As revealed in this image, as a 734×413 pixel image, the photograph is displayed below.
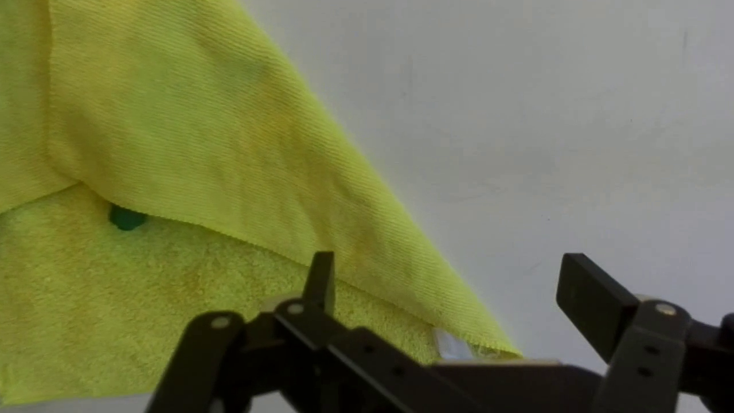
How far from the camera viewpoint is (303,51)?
21.0cm

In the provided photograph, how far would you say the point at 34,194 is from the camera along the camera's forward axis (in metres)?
0.25

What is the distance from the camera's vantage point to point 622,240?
0.23 meters

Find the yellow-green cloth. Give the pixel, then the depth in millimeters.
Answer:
(229, 137), 217 millimeters

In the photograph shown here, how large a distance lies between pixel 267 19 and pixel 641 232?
0.735 ft

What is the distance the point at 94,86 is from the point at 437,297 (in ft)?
0.67

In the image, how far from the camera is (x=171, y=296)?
260mm

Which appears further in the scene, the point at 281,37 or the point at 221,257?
the point at 221,257

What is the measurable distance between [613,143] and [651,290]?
0.09 metres

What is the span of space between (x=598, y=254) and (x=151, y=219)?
256mm

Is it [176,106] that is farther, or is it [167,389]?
[176,106]

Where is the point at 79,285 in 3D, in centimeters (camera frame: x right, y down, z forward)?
(-18.0, 4.8, 26.2)

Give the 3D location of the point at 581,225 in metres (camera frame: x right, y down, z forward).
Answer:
(0.114, 0.009, 0.227)

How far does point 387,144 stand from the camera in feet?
0.73

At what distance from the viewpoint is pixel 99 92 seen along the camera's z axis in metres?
0.21

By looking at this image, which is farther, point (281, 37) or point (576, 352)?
point (576, 352)

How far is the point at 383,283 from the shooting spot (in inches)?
9.08

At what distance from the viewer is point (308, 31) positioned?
0.21 meters
